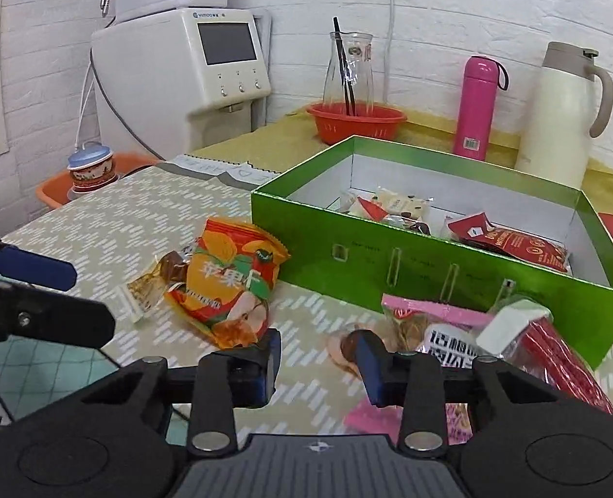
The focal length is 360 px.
the brown snack at pixel column 158, row 281 distance from lens ... 26 centimetres
the orange snack bag at pixel column 231, row 291 depth (from camera) ... 24 centimetres
farther object (the open green box at pixel column 440, row 272 | the pink flask at pixel column 479, row 106) ... the pink flask
the white jug at pixel column 562, row 111 ↔ the red pack at pixel column 557, row 359 distance ... 49 centimetres
the red basket at pixel column 358, row 121 depth estimate ... 56 centimetres
more distant: the white jug at pixel column 562, row 111 or the red pack at pixel column 557, row 359 ... the white jug
